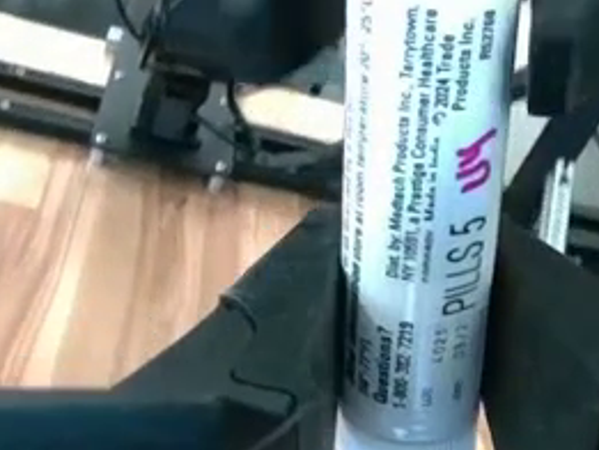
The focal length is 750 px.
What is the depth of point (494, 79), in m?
0.076
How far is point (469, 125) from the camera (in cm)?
7.6
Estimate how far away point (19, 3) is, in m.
2.199
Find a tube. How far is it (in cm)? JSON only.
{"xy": [418, 249], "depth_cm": 8.1}
